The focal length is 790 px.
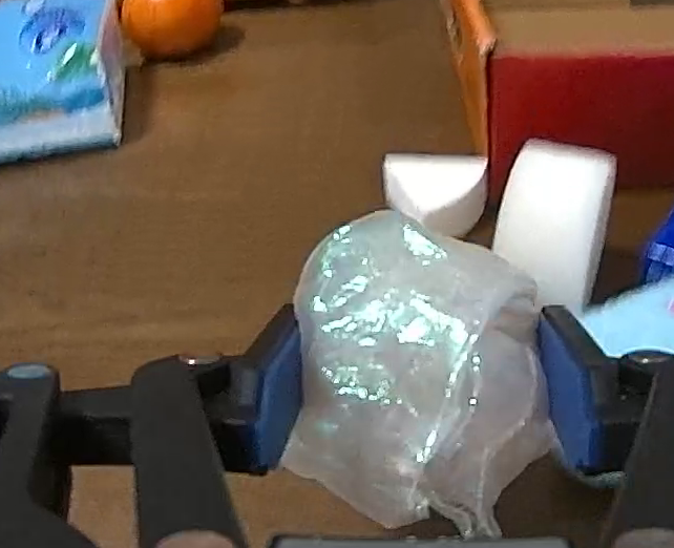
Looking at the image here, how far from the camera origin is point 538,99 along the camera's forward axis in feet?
0.972

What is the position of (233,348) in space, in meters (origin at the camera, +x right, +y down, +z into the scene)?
(-0.037, 0.027, 0.281)

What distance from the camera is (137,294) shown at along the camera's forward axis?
12.11 inches

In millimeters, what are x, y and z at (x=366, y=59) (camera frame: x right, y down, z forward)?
(17, -127, 453)

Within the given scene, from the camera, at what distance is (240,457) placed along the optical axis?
0.108 meters

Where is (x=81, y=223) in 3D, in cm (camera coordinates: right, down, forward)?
(-11.7, -2.0, 34.7)

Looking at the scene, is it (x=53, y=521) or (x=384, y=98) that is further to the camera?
(x=384, y=98)

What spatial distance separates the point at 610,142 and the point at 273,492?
0.195m

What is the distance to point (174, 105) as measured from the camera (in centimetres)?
42.9

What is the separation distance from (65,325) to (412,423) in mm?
199

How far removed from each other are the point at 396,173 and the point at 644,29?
0.249 metres

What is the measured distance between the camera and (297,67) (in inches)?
17.84

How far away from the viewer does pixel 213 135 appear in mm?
397

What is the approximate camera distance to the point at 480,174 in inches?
12.35

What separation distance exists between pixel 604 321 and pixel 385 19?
332 millimetres

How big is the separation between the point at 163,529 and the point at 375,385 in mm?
70

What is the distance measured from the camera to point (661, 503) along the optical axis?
0.070 m

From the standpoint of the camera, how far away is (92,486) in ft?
0.777

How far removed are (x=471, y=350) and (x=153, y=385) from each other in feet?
0.179
